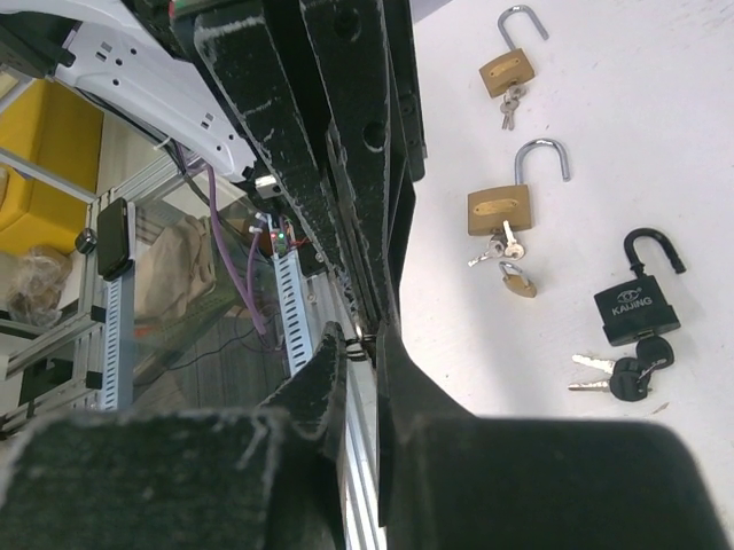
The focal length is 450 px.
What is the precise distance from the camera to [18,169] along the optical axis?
2.043 meters

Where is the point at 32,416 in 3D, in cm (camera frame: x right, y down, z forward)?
(-58.1, 23.9, 76.3)

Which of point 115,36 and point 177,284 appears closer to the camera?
point 115,36

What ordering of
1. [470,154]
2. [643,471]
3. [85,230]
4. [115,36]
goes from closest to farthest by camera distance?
[643,471] → [115,36] → [470,154] → [85,230]

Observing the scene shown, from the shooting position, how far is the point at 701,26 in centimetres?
47.0

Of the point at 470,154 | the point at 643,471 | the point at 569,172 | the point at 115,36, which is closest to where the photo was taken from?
the point at 643,471

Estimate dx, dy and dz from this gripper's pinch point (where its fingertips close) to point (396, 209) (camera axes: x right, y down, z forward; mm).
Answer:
(13, -47, 40)

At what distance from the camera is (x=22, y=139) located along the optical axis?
7.669ft

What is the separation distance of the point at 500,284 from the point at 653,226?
15.3 cm

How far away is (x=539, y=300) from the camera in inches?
17.81

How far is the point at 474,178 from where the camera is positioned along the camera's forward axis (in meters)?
0.537

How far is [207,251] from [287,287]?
456 millimetres

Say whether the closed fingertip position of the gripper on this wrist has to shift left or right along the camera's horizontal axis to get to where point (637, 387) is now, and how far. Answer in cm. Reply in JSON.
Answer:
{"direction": "right", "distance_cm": 23.0}

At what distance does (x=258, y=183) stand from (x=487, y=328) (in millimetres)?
299

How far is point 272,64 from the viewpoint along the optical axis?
0.418ft

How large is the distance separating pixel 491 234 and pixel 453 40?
0.318 meters

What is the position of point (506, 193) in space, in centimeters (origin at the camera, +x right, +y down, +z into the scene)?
(15.2, -9.4, 49.2)

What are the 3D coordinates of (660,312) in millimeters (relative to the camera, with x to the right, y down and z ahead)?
(247, 29, 374)

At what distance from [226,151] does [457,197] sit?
0.270 meters

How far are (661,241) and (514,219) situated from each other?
13.7 cm

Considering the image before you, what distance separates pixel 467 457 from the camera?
3.2 centimetres

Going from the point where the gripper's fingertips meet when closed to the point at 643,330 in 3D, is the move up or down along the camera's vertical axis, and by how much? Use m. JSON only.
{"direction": "down", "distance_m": 0.027}

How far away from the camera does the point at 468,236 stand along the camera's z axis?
1.687 ft

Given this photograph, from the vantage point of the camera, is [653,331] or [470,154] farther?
[470,154]

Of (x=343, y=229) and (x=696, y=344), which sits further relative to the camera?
(x=696, y=344)

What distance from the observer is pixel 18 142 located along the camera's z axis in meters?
2.340

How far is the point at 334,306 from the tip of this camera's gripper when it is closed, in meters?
0.424
